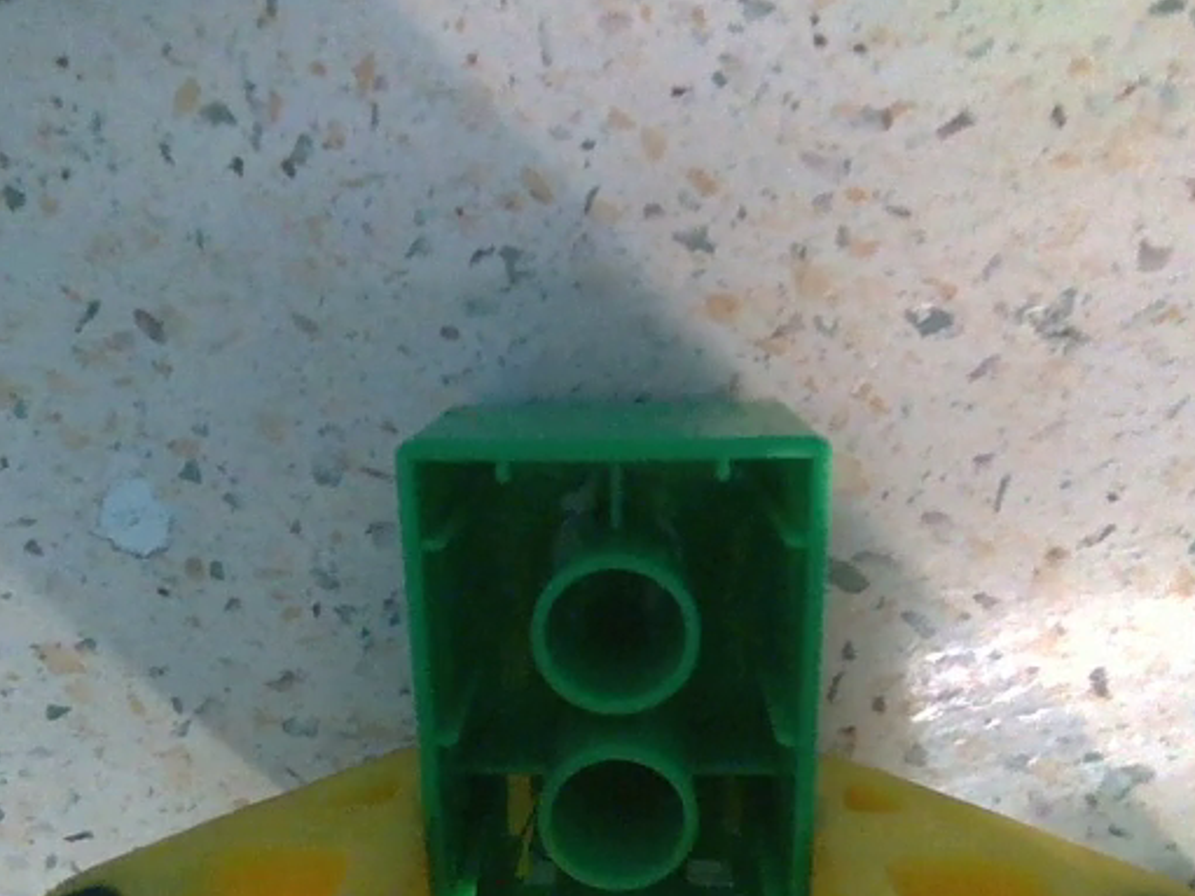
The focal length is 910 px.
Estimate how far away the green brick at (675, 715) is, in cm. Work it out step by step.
Physical size: about 3.1 cm
Edges: (419, 715), (814, 715)
Size in the image = 814 - 419 = 395 px
Distance = focal length * physical size / size in the image = 910 * 3.1 / 395 = 7.1 cm
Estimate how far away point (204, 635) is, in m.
0.095
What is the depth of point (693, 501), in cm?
8.7
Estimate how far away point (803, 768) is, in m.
0.072
